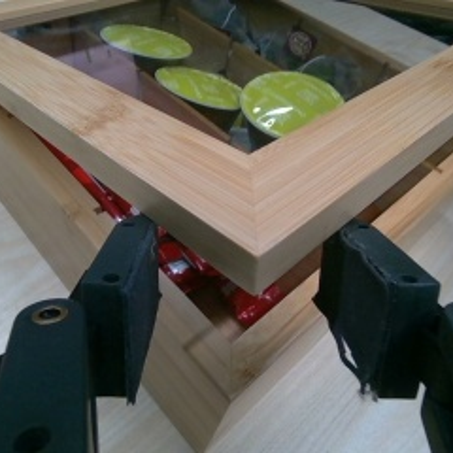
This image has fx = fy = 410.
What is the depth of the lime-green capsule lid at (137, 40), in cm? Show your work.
True size ≈ 5.3 cm
Edges: (100, 33), (191, 51)
Size in the image = √((191 − 100)² + (51 − 33)²) = 93 px
Distance = focal length × true size / size in the image = 410 × 5.3 / 93 = 23.4 cm
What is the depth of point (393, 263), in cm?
7.5
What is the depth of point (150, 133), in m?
0.101
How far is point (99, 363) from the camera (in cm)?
7.4
